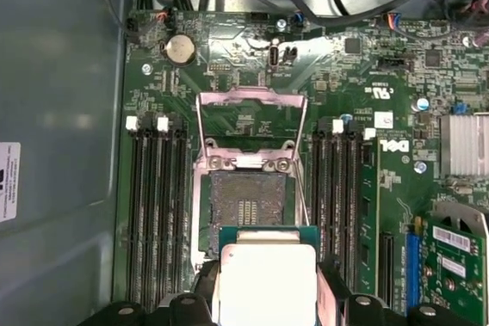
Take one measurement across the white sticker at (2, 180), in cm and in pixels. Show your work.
Physical size ~ 3.0 cm
Opposite edges: (0, 222), (5, 142)
Size in pixels = sqrt((5 - 0)**2 + (222 - 142)**2) = 80 px
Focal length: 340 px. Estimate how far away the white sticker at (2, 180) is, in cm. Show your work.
Distance from the camera = focal length * physical size / size in pixels = 340 * 3.0 / 80 = 12.8 cm
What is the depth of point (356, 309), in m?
0.10
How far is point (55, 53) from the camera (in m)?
0.16
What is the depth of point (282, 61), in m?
0.24
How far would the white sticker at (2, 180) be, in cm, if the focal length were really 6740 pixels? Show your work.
Distance from the camera = focal length * physical size / size in pixels = 6740 * 3.0 / 80 = 252.8 cm
